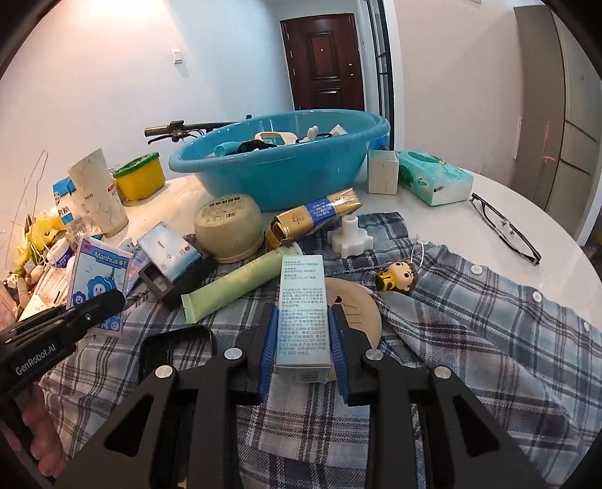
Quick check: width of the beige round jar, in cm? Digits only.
7.0
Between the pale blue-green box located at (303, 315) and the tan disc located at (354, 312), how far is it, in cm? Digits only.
4.6
